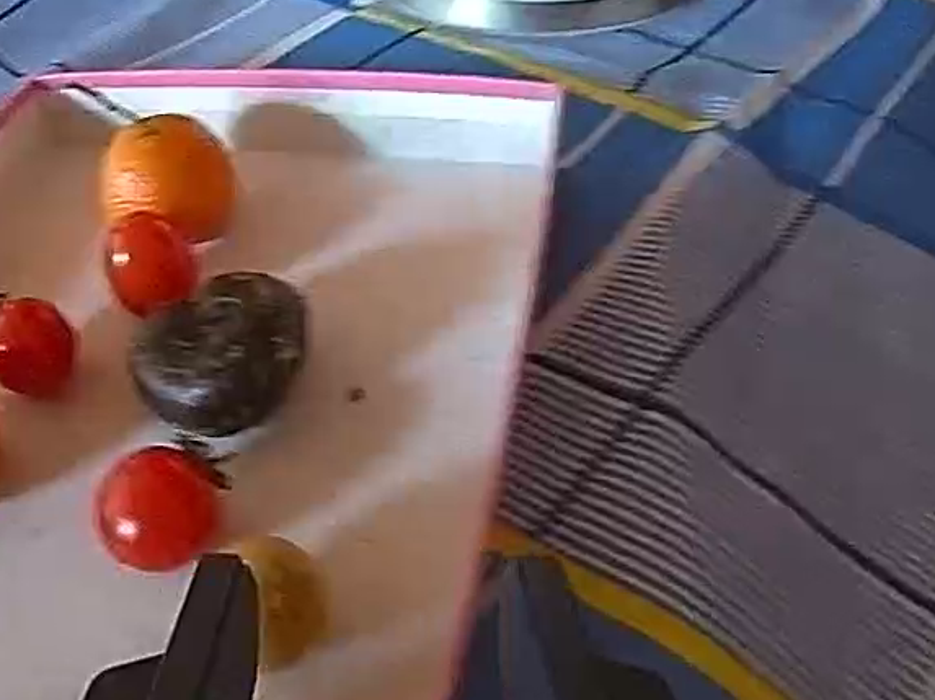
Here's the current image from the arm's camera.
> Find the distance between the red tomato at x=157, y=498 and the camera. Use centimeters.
In camera coordinates, the red tomato at x=157, y=498 has a depth of 20.6 centimeters.
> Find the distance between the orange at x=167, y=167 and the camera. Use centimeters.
In camera coordinates, the orange at x=167, y=167 has a depth of 28.1 centimeters.
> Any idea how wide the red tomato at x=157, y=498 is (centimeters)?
The red tomato at x=157, y=498 measures 2.7 centimeters across.
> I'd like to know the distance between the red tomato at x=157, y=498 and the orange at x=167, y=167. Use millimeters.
Between the red tomato at x=157, y=498 and the orange at x=167, y=167, the distance is 111 millimeters.
